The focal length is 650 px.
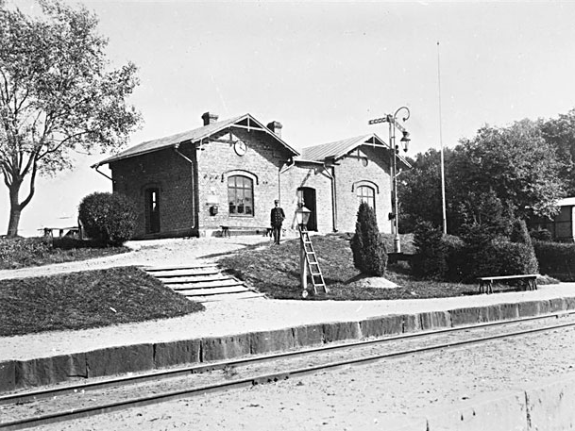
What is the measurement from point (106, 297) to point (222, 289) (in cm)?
360

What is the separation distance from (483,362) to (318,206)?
2384cm

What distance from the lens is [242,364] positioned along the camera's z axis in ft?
29.0

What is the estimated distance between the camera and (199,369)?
848cm

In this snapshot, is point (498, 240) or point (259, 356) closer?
point (259, 356)

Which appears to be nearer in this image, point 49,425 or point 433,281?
point 49,425

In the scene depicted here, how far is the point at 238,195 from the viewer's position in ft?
93.2

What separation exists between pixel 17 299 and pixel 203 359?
4883mm

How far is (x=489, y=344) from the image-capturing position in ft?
31.6

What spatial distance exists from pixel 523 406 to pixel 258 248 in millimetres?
17026

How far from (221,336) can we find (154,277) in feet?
21.8

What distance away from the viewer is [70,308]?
1259 cm

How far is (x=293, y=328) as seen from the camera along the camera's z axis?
424 inches

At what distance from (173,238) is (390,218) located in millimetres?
9302

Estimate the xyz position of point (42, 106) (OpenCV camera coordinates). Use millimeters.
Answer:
(-8394, -3745, 22193)

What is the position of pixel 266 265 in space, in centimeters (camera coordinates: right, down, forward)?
(-62, 150, 1939)

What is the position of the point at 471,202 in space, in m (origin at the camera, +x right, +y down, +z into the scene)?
(8.21, -0.59, 28.93)

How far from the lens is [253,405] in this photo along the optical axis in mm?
6039

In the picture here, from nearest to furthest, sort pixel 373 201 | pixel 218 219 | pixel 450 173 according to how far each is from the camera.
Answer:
pixel 218 219
pixel 373 201
pixel 450 173

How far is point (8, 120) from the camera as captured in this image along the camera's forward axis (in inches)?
810

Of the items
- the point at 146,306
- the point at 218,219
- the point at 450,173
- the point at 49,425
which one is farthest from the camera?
the point at 450,173

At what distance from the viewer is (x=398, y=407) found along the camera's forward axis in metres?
5.59

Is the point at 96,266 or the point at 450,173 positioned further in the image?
the point at 450,173
